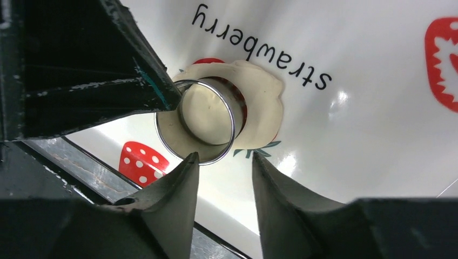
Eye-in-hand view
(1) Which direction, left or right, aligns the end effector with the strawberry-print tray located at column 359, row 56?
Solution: Right
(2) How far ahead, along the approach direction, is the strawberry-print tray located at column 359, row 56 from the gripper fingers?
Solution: 47 millimetres
